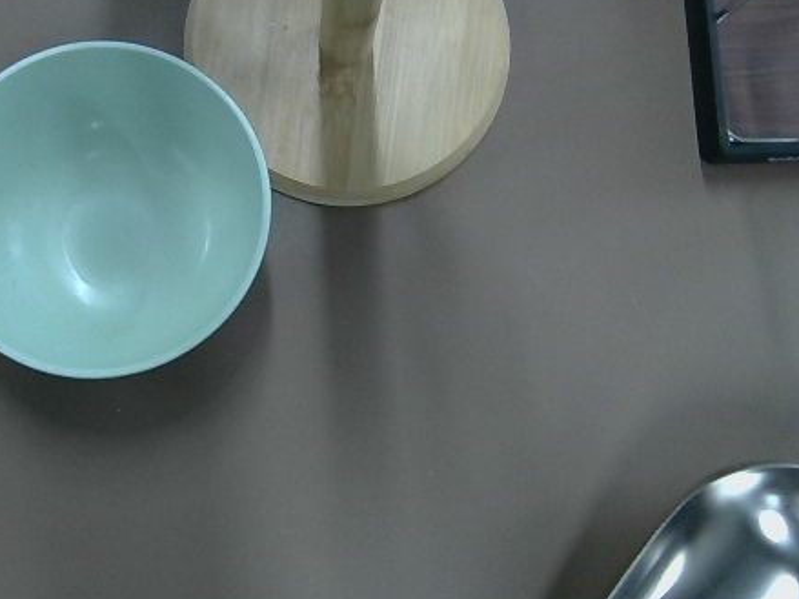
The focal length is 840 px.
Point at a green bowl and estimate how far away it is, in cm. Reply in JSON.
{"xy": [101, 199], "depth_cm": 37.7}
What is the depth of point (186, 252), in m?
0.370
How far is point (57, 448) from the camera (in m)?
0.370
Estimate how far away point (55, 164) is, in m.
0.369
